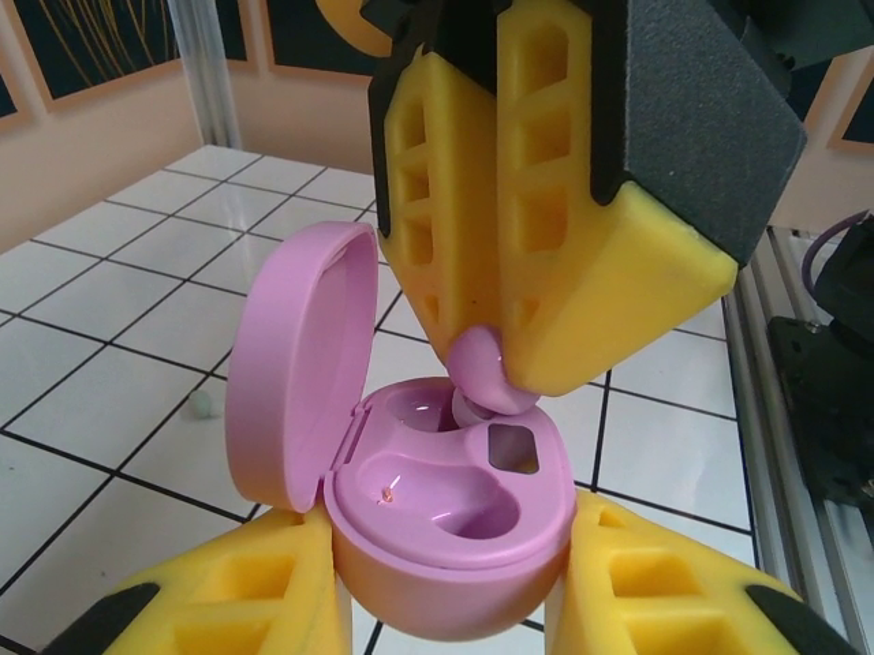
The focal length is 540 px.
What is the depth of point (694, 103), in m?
0.077
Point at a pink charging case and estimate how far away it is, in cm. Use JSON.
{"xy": [451, 515], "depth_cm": 8.5}
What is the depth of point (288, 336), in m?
0.063
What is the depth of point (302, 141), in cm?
79.2
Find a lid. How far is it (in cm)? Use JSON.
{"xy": [268, 460], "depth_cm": 6.7}
